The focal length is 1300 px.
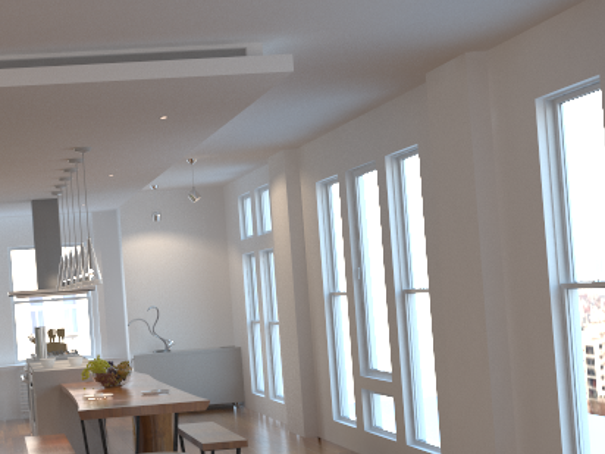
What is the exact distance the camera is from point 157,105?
7.50 metres

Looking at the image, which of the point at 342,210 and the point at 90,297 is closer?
the point at 342,210

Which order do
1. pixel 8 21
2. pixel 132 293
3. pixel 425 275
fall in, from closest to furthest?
pixel 8 21
pixel 425 275
pixel 132 293

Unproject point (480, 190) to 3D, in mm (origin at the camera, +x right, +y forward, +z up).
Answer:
(1018, 7747, 209)

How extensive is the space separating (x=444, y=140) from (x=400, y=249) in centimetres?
171

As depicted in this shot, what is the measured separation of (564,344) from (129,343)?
368 inches

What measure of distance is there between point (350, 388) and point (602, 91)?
5.42 metres

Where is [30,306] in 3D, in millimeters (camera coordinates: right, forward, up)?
(-3427, 16157, -999)

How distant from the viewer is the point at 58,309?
53.3ft

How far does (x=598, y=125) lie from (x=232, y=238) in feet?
30.6

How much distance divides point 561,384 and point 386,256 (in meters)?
2.91

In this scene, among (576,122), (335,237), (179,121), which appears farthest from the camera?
(335,237)

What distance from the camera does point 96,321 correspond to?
16.3 meters

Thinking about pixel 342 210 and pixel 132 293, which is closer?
pixel 342 210

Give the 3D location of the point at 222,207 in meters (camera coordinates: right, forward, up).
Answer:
(-0.99, 16.17, 0.24)

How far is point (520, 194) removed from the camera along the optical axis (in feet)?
24.4

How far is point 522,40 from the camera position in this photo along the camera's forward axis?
7.31m

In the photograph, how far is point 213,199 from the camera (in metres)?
16.1

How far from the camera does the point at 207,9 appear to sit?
5.93 meters

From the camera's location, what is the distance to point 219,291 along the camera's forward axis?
633 inches

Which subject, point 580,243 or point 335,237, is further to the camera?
point 335,237

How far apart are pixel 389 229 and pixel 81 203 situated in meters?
5.78

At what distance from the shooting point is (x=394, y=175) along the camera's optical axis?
32.1 ft
